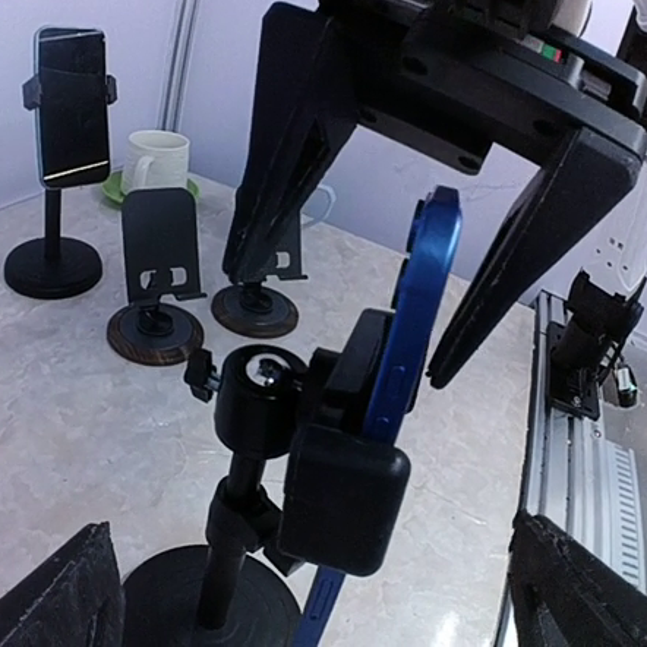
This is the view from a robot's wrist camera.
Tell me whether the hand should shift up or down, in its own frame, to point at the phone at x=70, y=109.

The gripper should go up.

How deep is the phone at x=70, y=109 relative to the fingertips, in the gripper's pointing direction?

368 millimetres forward.

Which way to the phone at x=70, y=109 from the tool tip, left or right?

The phone at x=70, y=109? left.

